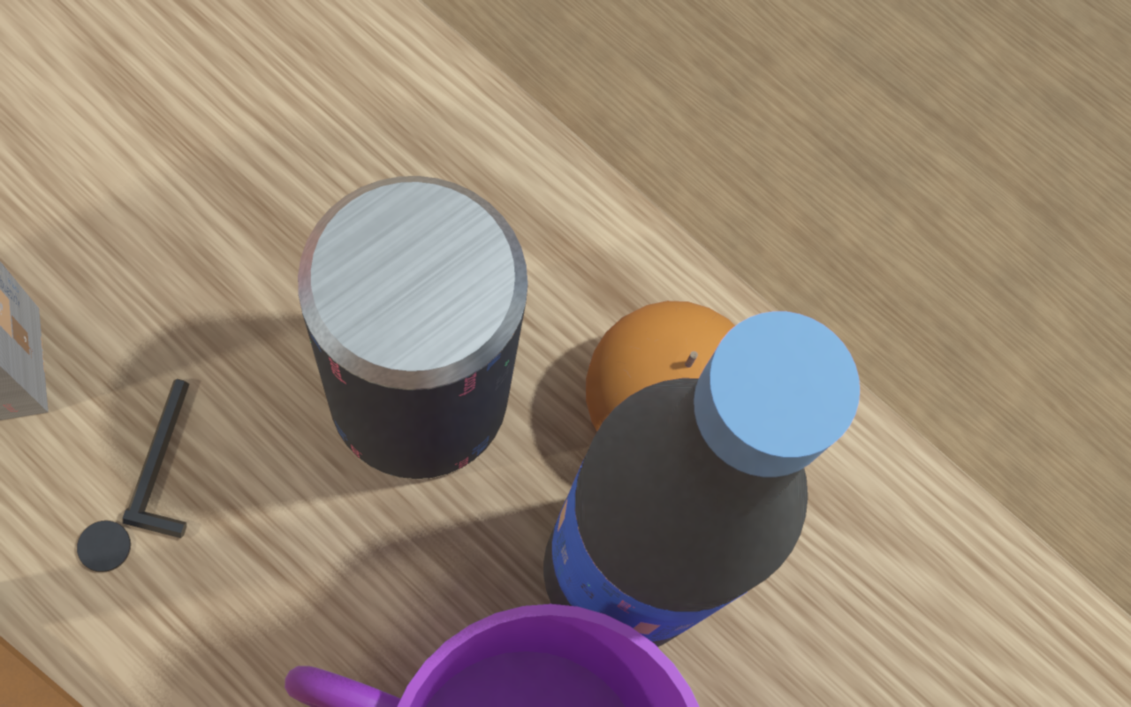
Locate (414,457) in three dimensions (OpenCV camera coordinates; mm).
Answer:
(-51, 35, 442)

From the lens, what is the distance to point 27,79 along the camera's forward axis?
51.4 cm

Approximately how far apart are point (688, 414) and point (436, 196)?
0.440ft

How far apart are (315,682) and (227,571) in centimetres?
10.6

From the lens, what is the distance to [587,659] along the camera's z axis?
439 mm

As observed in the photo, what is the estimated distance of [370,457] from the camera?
1.505ft

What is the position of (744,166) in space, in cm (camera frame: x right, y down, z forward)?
(17.0, -17.8, 124.5)

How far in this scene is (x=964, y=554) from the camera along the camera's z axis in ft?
1.604

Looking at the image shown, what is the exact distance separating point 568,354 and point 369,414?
0.117m

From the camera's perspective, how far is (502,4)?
4.187 feet

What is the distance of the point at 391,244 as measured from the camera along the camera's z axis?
37.6cm

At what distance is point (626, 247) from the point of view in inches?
20.30

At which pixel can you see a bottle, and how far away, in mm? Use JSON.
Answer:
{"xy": [702, 479], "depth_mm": 286}

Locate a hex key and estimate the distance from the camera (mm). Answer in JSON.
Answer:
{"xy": [153, 468], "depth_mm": 465}

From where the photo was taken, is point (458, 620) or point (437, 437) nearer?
point (437, 437)

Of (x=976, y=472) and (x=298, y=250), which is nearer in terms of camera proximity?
(x=298, y=250)

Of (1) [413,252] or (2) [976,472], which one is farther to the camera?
(2) [976,472]

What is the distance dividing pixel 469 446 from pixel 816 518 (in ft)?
0.443

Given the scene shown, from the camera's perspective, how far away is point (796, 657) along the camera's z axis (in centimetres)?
47.1
